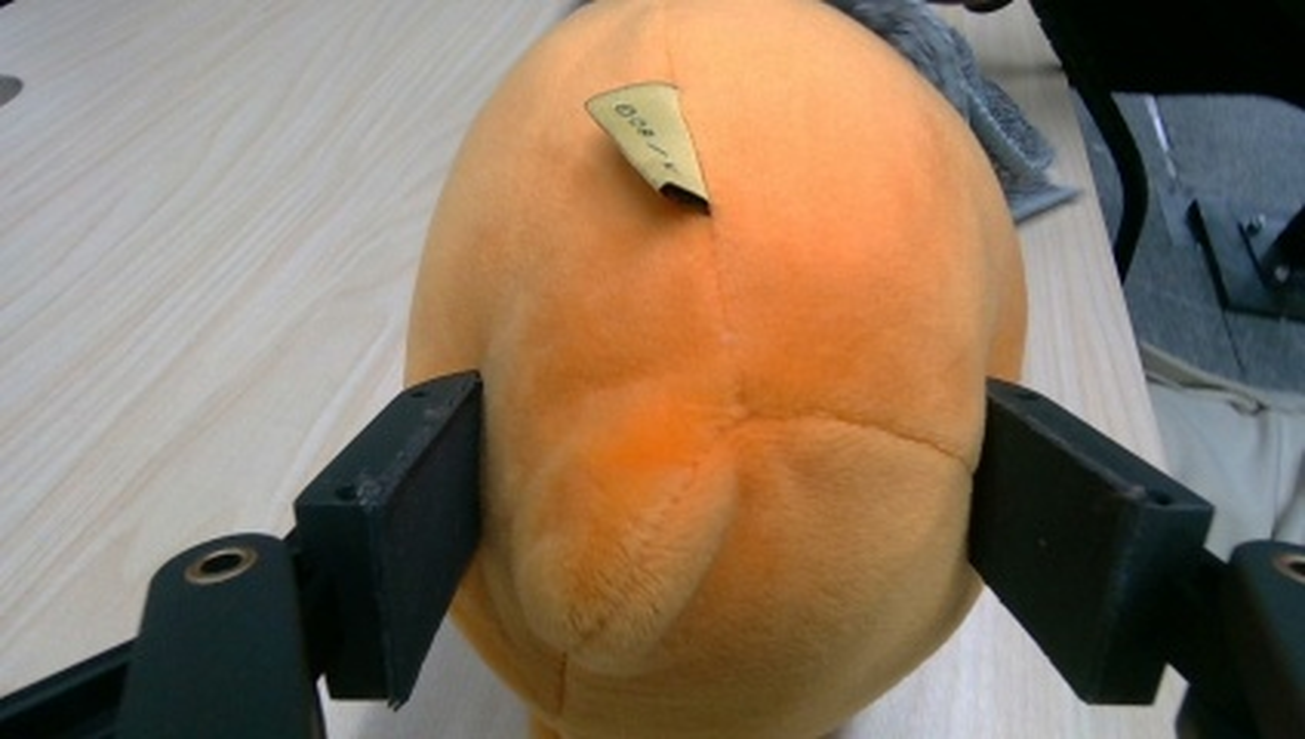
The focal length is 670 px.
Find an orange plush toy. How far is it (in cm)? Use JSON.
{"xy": [737, 337], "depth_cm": 6.9}
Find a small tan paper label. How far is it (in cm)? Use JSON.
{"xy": [635, 112], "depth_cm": 7.5}
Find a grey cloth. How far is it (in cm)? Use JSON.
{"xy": [1029, 183], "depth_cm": 24.7}
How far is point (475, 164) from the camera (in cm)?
9.0
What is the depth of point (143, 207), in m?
0.260
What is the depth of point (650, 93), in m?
0.077
